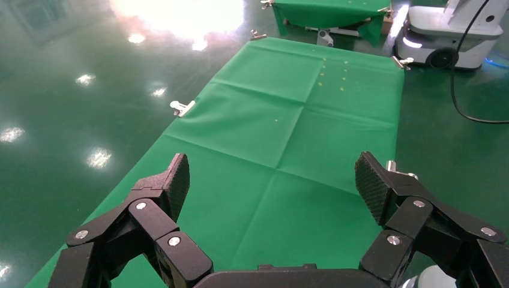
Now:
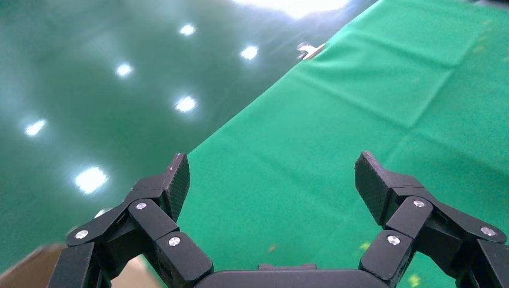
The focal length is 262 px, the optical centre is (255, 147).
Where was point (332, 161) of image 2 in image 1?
[208, 219]
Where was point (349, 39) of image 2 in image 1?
[216, 91]
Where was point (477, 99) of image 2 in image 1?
[324, 129]
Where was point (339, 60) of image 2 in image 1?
[207, 113]
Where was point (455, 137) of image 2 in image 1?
[312, 167]
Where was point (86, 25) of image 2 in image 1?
out of view
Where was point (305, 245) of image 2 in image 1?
out of view
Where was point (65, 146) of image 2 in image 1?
out of view
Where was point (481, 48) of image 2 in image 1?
[323, 83]
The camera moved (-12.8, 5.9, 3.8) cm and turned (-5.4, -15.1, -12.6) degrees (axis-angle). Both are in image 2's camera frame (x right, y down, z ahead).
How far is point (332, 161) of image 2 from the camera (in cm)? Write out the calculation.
In image 1: (208, 219)
Lens distortion: small
With the camera's turn undone = (208, 219) rotated by (5.4, 15.1, 12.6) degrees = (266, 188)
Disparity in x = 266 - 332 = -66 px
Pixels from centre = 266 - 255 = 11 px
Depth = (focal length · move right - pixels from centre · move ahead) / disparity = (262 · (-12.8) - 11 · 3.8) / (-66) = (-3353.6 - 41.8) / (-66) = -3395.4 / (-66) = 51.4 cm
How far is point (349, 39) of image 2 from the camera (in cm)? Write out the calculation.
In image 1: (216, 91)
Lens distortion: small
With the camera's turn undone = (216, 91) rotated by (5.4, 15.1, 12.6) degrees = (301, 65)
Disparity in x = 301 - 349 = -48 px
Pixels from centre = 301 - 255 = 46 px
Depth = (focal length · move right - pixels from centre · move ahead) / disparity = (262 · (-12.8) - 46 · 3.8) / (-48) = (-3353.6 - 174.8) / (-48) = -3528.4 / (-48) = 73.5 cm
